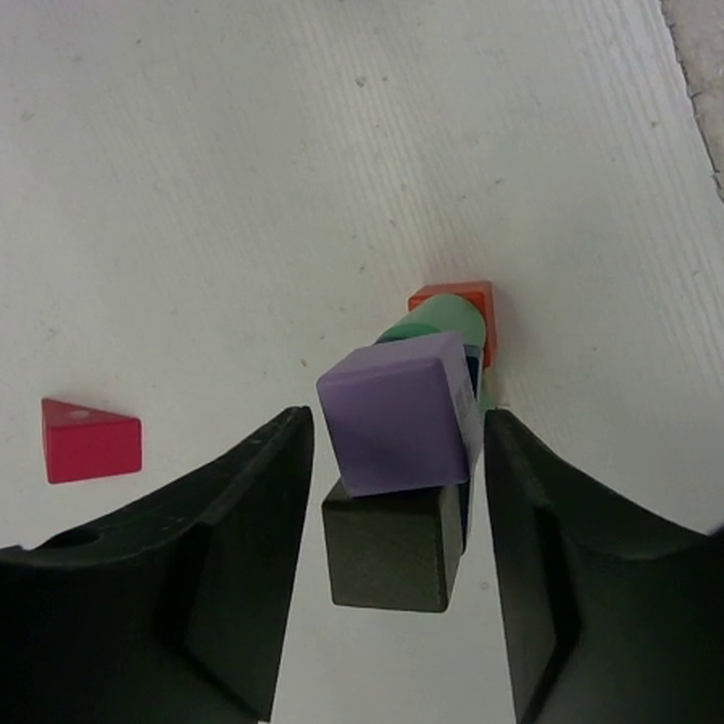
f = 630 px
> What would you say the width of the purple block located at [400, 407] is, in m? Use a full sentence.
From the image, the width of the purple block located at [400, 407] is estimated at 0.035 m.
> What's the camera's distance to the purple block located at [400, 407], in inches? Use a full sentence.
Along the camera's viewing axis, the purple block located at [400, 407] is 5.4 in out.
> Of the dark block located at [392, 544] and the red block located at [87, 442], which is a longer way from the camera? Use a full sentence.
Of the dark block located at [392, 544] and the red block located at [87, 442], the more distant from the viewpoint is the red block.
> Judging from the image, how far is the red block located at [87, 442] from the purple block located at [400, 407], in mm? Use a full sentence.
From the red block located at [87, 442] to the purple block located at [400, 407] it is 229 mm.
